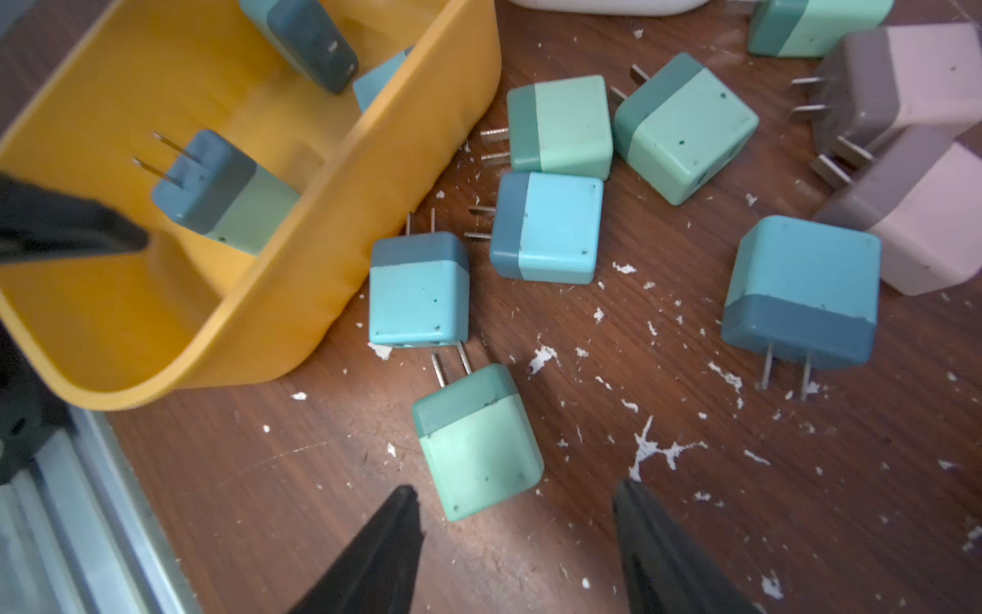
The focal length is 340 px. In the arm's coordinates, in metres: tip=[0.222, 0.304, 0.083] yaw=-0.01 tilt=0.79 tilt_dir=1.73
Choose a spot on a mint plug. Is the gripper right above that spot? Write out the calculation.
Mint plug: pixel (479, 441)
Going straight down, the gripper lands at: (524, 483)
Gap right in the picture: about -0.017 m
Gap up in the picture: about 0.015 m
Picture right, in the arm's axes = (cos(yaw), sin(yaw)) = (cos(-0.01), sin(-0.01)) = (1.000, -0.010)
Picture up, in the arm's axes = (-sin(yaw), cos(yaw)) = (0.010, 1.000)
Move = gap right * picture right + gap up * picture up = -0.017 * (1.000, -0.010) + 0.015 * (0.010, 1.000) = (-0.017, 0.015) m
Target = tip + move = (0.222, 0.304) + (-0.017, 0.015) = (0.205, 0.319) m
Distance to move = sqrt((-0.017)^2 + 0.015^2) = 0.023 m
Lined up (within 0.02 m)? 0.023 >= 0.02, so no
